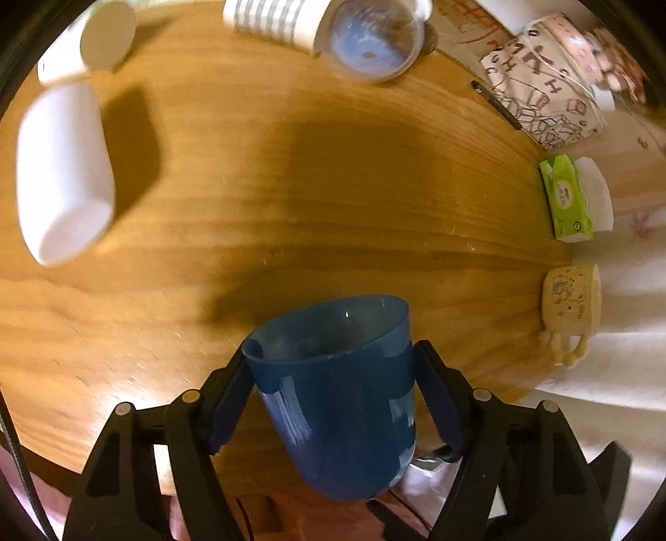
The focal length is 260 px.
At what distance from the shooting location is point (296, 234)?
0.145 m

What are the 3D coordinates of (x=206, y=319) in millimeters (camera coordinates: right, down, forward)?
(-68, 22, 124)

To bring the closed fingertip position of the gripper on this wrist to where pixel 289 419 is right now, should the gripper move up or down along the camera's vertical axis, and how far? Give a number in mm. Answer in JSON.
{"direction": "down", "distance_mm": 19}

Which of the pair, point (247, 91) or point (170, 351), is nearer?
point (170, 351)

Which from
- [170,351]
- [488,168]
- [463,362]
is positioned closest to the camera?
[170,351]

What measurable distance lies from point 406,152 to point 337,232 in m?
0.095

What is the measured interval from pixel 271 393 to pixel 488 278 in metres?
0.211

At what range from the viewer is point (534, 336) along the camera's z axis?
0.248 metres

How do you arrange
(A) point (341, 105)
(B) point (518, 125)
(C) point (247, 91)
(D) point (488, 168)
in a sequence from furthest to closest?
(B) point (518, 125) → (D) point (488, 168) → (A) point (341, 105) → (C) point (247, 91)

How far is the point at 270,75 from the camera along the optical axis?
143mm

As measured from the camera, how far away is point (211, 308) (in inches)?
4.95

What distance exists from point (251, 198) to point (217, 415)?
0.372ft

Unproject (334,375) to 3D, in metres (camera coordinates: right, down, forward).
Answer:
(0.000, 0.032, 0.079)

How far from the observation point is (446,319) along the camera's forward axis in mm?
184

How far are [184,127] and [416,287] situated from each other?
191mm

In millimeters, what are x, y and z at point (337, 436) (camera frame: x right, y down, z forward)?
(1, 61, 85)

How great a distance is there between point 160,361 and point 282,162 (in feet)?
0.449

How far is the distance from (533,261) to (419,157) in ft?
0.682

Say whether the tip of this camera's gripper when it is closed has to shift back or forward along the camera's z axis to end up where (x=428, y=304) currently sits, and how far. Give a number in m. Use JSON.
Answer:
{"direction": "forward", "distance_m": 0.047}

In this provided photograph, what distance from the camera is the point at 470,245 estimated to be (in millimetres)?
200

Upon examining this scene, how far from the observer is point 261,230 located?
0.453ft

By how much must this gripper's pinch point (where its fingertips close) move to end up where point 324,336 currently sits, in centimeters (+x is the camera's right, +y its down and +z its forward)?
(-0.4, -0.5, 0.1)

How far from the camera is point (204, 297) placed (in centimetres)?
12.5

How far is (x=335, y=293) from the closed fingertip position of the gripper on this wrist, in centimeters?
3.3

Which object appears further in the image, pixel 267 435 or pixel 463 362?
pixel 463 362

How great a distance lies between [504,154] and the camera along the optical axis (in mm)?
247

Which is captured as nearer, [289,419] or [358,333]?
[289,419]
